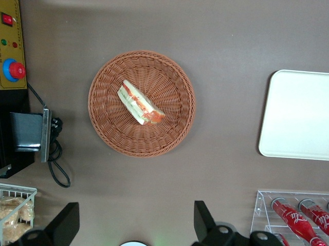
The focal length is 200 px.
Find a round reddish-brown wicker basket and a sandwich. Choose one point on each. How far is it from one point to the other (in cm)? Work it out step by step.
Round reddish-brown wicker basket: pixel (105, 123), depth ≈ 58.1 cm
Sandwich: pixel (140, 104), depth ≈ 49.4 cm
Difference across the image ≈ 12.2 cm
Depth difference = 58.1 − 49.4 = 8.7 cm
Total distance = √(difference across the image² + depth difference²) = √(12.2² + 8.7²) = 15.0 cm
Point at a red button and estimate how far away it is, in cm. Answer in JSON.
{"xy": [17, 71], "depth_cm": 50.7}
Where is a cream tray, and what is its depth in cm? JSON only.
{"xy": [295, 113], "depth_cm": 60.0}
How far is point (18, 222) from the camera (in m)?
0.640
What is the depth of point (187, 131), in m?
0.557
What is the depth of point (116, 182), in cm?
65.3
